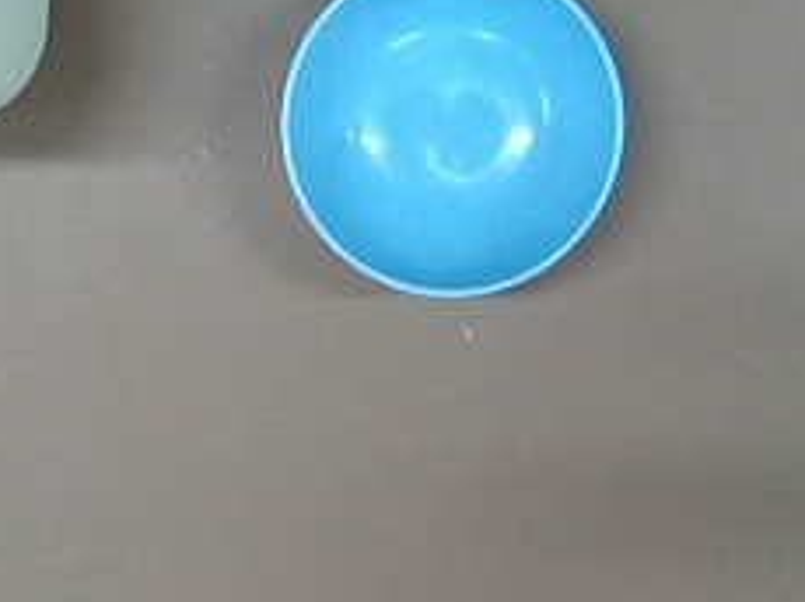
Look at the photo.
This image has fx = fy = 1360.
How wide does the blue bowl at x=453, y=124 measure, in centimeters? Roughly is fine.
14 cm
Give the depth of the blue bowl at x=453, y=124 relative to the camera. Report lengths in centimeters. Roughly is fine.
57 cm
